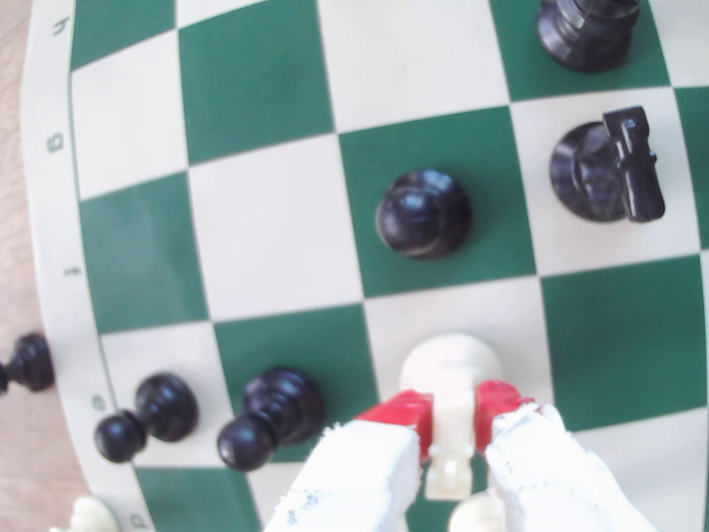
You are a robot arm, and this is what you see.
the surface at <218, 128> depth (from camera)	13.6 centimetres
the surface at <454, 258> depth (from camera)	12.7 centimetres
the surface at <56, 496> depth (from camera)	16.3 centimetres
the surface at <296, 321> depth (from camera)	13.6 centimetres
